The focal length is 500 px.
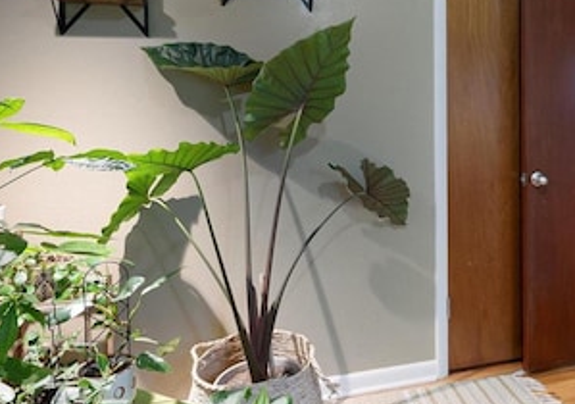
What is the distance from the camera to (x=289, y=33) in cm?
210

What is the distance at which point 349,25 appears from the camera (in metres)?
1.52

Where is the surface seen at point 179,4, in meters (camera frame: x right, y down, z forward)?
(-0.40, -0.79, 2.05)

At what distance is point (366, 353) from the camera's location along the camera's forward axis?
2321 mm

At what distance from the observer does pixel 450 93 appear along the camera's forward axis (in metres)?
2.20

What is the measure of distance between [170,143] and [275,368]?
37.5 inches

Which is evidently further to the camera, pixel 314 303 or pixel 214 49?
pixel 314 303

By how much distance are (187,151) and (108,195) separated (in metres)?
0.75

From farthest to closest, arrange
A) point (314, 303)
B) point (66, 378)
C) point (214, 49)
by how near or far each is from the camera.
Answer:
point (314, 303) → point (214, 49) → point (66, 378)

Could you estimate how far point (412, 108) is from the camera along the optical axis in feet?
7.17

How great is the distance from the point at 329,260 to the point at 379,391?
0.64m

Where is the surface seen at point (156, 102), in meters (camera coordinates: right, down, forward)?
(-0.48, -0.40, 2.10)

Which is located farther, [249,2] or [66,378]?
[249,2]

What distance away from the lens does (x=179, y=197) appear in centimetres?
216

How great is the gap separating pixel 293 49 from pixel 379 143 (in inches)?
29.8

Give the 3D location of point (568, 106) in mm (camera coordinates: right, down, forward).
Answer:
(1326, -445, 2131)

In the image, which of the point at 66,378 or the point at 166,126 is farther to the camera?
the point at 166,126

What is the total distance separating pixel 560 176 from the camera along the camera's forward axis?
85.3 inches

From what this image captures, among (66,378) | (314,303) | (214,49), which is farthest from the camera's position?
(314,303)

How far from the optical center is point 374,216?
7.33ft

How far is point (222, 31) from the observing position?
2.08 meters

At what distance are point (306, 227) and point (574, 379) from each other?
1423 millimetres

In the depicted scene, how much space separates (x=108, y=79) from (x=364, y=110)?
1010 mm
